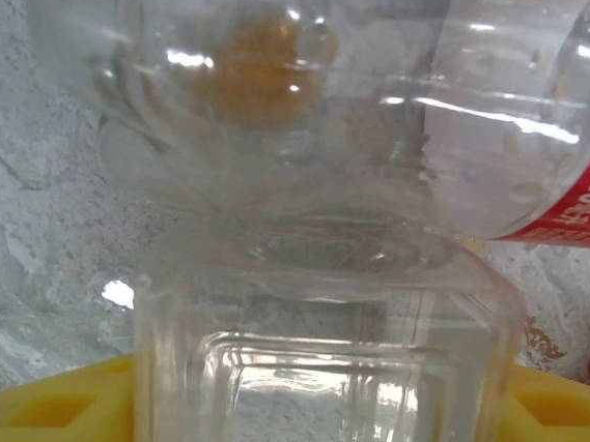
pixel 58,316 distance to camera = 11 cm
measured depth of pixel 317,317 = 11 cm
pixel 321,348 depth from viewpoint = 11 cm
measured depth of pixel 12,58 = 9 cm
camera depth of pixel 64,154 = 10 cm
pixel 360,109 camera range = 10 cm
